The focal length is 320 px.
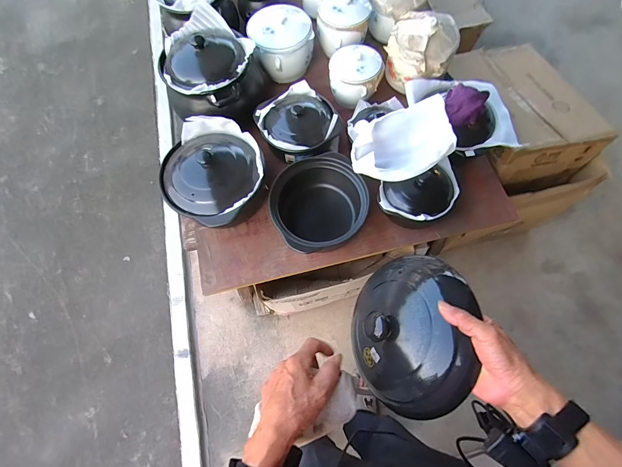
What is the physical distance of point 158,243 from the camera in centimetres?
147.2

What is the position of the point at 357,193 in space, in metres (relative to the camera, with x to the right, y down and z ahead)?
(0.125, -0.108, 0.873)

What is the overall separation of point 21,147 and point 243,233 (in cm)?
154.4

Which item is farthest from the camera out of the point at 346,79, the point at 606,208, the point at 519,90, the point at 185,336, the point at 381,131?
the point at 606,208

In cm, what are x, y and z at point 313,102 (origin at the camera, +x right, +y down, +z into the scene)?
(0.8, -38.4, 94.8)

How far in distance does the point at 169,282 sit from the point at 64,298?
45.2 cm

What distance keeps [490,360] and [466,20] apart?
1520mm

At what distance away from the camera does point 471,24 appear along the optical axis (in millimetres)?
1323

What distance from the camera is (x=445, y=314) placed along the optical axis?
0.415m

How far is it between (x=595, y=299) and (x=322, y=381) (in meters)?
1.498

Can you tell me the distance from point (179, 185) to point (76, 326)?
962 millimetres

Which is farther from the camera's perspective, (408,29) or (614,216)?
(614,216)

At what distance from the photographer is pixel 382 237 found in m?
0.902

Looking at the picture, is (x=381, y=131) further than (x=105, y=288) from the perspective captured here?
No

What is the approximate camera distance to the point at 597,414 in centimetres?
115.7

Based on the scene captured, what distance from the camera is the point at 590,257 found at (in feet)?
4.592

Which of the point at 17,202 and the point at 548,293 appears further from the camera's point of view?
the point at 17,202

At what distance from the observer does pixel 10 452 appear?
1179 millimetres

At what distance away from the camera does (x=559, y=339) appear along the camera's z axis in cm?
127.1

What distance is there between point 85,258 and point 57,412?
0.610 meters

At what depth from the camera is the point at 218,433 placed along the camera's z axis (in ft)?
3.947

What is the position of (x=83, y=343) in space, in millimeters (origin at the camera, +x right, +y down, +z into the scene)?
(-926, 448, 1320)

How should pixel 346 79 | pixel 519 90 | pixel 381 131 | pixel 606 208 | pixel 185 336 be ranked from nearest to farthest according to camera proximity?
pixel 381 131, pixel 346 79, pixel 519 90, pixel 185 336, pixel 606 208
